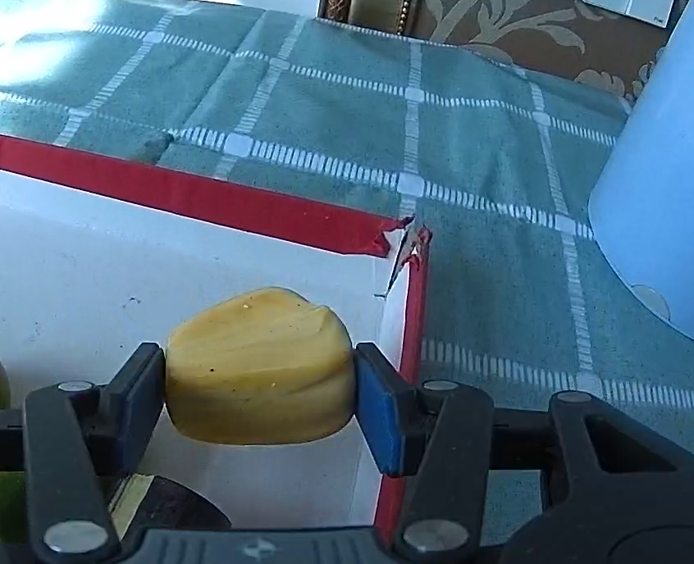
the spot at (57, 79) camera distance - 319 millimeters
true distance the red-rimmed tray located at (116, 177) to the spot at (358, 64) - 223 millimeters
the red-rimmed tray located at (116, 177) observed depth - 228 millimeters
